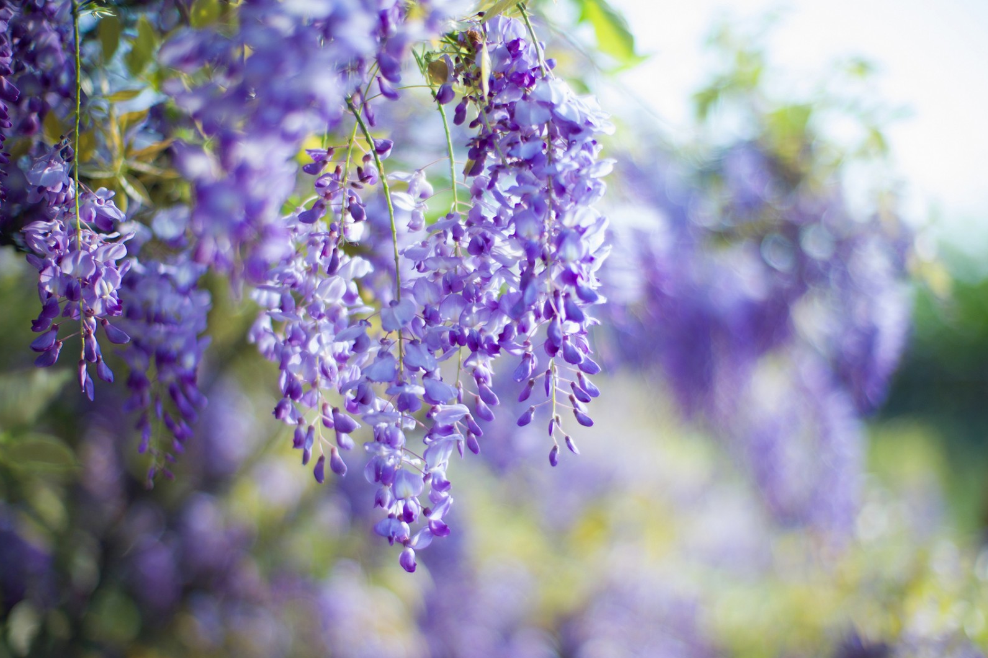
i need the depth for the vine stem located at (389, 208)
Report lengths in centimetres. 36.1
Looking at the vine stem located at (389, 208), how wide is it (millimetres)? 3
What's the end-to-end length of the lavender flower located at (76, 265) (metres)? 0.124
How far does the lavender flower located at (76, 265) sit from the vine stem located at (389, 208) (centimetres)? 15.2
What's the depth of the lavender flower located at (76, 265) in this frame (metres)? 0.360
